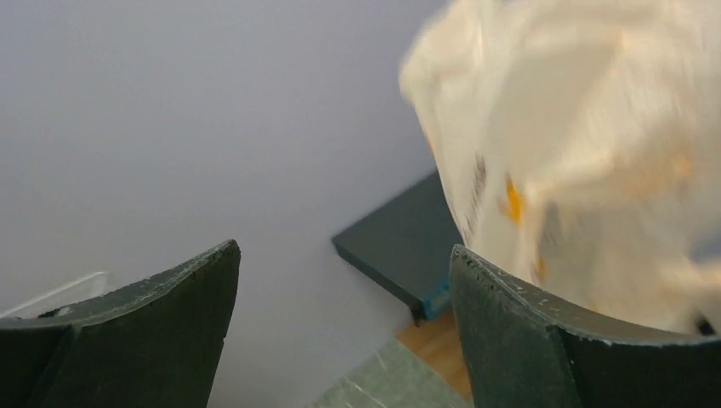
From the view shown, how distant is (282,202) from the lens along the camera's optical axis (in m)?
0.675

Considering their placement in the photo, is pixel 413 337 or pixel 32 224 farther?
pixel 413 337

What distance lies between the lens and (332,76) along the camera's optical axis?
67.2cm

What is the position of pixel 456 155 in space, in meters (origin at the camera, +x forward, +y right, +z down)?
(0.296, 0.078, -0.041)

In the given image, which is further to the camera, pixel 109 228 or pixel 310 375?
pixel 310 375

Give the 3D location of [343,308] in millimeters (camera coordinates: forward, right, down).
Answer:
(793, -34, 220)

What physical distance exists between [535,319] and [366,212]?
2.304 ft

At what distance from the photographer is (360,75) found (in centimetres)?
70.2

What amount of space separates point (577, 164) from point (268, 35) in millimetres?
529

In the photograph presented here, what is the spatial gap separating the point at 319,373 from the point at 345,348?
7.6 centimetres

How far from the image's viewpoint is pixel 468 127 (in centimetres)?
27.8

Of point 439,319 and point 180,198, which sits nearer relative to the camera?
point 180,198

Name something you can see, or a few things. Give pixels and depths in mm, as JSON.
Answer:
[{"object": "blurred bag", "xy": [587, 144], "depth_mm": 233}]

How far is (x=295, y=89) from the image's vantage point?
2.110 feet

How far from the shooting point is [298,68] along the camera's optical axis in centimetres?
63.8

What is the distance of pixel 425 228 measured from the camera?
67.2 centimetres

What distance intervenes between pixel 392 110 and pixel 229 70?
32.6 centimetres

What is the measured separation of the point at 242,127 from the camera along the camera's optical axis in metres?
0.613
